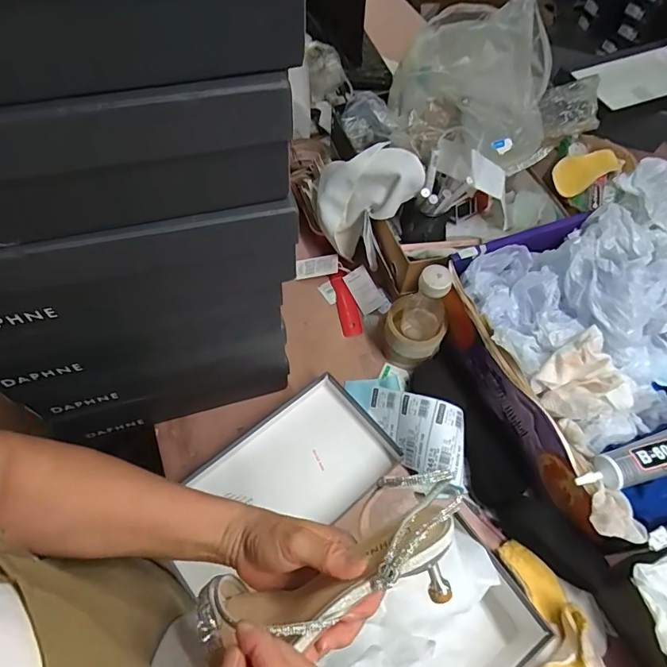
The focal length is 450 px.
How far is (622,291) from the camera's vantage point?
0.532m

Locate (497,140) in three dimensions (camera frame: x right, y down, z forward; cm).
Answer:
(25.3, -29.9, 70.0)

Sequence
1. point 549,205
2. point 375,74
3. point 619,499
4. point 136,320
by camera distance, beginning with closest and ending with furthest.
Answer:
point 136,320, point 619,499, point 549,205, point 375,74

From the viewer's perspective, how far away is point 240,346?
52.0 cm

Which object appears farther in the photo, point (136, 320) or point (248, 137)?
point (136, 320)

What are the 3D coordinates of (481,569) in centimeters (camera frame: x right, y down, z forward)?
(16.1, 25.6, 49.2)

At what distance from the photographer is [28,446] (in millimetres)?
345

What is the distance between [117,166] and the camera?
0.286 m

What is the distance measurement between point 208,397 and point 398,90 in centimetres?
68.3

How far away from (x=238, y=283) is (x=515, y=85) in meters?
0.606

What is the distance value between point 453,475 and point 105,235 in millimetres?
476

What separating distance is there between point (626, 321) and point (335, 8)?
86.2cm

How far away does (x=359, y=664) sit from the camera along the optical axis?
14.82 inches

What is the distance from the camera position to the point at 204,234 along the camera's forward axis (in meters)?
0.354

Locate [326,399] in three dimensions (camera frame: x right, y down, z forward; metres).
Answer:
(-0.010, 0.096, 0.665)

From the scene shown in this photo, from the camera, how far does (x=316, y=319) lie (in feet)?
2.446

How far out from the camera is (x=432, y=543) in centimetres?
29.4

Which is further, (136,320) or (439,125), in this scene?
(439,125)

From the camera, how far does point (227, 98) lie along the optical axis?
0.275 meters

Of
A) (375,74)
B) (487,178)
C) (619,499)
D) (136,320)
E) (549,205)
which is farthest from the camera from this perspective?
(375,74)

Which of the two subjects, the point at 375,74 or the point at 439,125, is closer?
the point at 439,125

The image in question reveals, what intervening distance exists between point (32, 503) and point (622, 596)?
606 mm

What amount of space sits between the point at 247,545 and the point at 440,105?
733 millimetres
